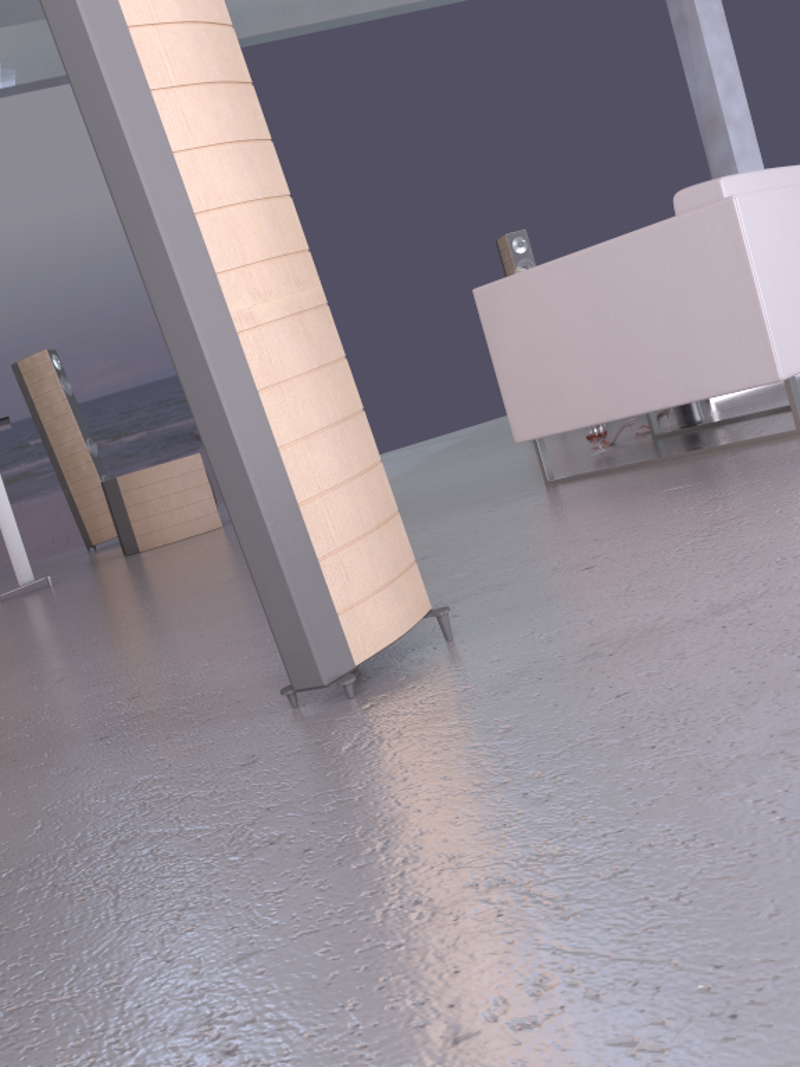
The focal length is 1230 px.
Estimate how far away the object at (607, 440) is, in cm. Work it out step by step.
Edges: (585, 439), (632, 424)
Real span: about 20.3 cm
Span in the image = sqrt((632 - 585)^2 + (439 - 424)^2) = 49 px
Distance = focal length * real span / span in the image = 1230 * 20.3 / 49 = 509.6 cm
